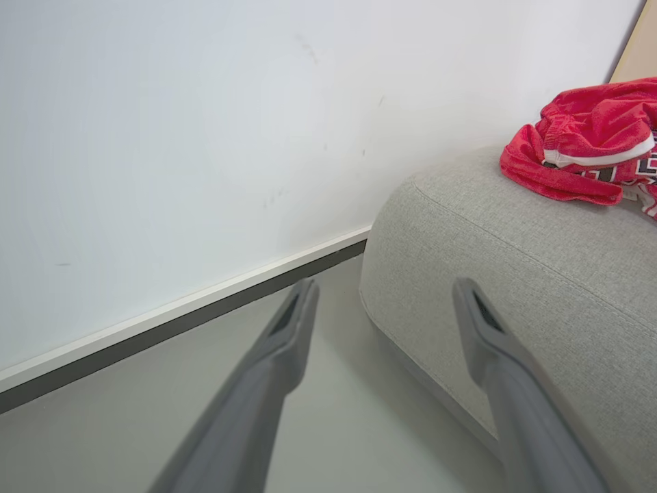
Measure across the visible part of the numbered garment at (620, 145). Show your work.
Physical span ≈ 13.5 cm
Endpoints: (607, 205), (636, 80)
Span in the image = √((636 − 607)² + (205 − 80)²) = 128 px
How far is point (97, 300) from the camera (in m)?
0.464
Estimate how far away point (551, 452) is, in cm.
5.8
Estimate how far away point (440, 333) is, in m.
0.414
